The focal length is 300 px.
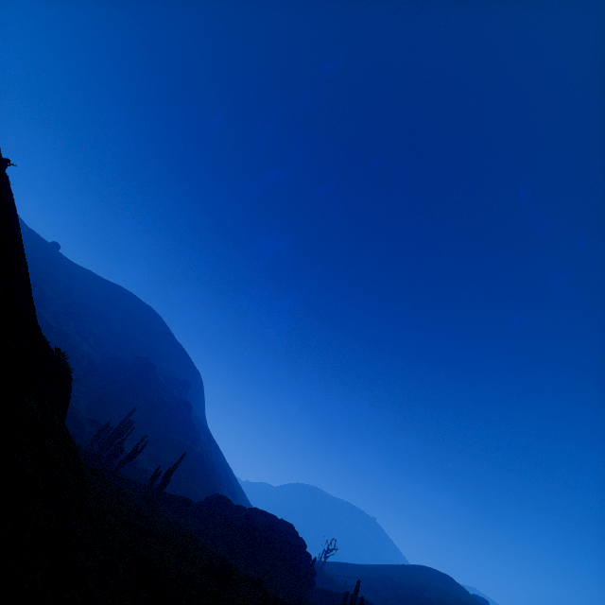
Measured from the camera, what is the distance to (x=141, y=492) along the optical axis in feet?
81.1

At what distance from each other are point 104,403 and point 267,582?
169 ft

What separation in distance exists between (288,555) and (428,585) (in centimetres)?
6210

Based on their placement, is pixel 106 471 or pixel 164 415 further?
pixel 164 415

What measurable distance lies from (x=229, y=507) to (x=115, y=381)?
1882 inches

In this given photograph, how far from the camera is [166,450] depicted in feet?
198

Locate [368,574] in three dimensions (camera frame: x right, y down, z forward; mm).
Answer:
(15244, 63059, 70188)

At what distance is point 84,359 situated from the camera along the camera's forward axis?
6675cm

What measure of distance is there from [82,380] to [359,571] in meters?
76.2

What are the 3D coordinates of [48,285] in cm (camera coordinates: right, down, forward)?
(-6613, -456, 7881)

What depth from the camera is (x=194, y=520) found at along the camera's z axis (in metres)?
29.6

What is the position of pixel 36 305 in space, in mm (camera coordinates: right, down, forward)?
(-59379, 738, 67500)

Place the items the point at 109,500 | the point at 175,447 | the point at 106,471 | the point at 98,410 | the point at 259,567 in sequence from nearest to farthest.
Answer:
1. the point at 109,500
2. the point at 106,471
3. the point at 259,567
4. the point at 98,410
5. the point at 175,447

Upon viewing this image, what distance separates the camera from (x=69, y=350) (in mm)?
64125

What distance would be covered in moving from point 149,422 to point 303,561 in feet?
151

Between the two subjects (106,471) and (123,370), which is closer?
(106,471)

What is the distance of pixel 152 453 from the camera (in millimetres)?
58094

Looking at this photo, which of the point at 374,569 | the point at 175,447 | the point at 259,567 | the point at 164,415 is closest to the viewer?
the point at 259,567

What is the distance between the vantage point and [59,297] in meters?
78.8

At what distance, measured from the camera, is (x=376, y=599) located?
198 feet

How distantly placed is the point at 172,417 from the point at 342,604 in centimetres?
6296

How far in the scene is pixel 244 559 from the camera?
25.4 metres
